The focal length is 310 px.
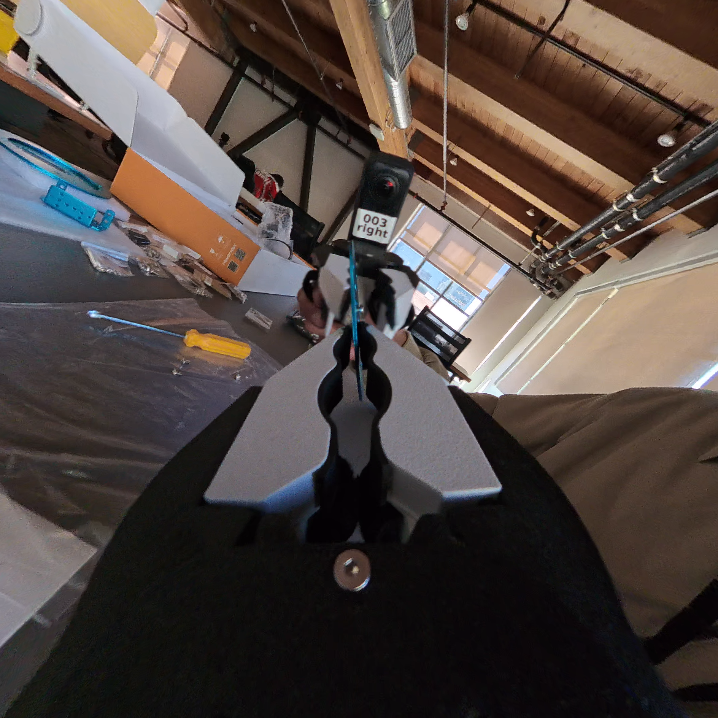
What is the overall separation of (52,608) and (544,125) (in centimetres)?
438.9

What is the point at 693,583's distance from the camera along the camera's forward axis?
0.206m

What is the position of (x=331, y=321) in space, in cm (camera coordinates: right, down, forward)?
(-2.3, -3.0, 24.2)

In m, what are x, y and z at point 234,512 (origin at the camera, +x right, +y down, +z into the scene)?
(-0.025, 0.031, 0.062)

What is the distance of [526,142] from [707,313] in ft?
9.760

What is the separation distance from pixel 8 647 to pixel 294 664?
0.127 metres

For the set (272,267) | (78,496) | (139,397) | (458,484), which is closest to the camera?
(458,484)

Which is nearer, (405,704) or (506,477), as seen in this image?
(405,704)

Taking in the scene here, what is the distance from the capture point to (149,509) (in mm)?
62

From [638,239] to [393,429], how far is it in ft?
17.981

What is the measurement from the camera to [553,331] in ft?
16.107

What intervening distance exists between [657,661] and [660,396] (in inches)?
9.08

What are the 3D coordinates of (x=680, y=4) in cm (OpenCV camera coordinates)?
(200.7, -221.5, 189.3)

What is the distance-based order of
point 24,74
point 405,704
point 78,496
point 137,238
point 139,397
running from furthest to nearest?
point 24,74 → point 137,238 → point 139,397 → point 78,496 → point 405,704

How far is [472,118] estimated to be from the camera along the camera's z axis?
13.764 feet

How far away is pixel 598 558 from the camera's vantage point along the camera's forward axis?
0.183 feet

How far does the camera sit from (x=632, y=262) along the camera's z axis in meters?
3.910

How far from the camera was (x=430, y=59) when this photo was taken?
10.913 feet

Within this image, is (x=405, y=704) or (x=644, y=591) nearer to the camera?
(x=405, y=704)

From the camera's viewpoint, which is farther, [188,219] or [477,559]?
[188,219]

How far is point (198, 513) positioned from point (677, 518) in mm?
338

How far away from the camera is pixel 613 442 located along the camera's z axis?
1.019 feet

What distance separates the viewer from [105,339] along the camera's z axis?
235 mm
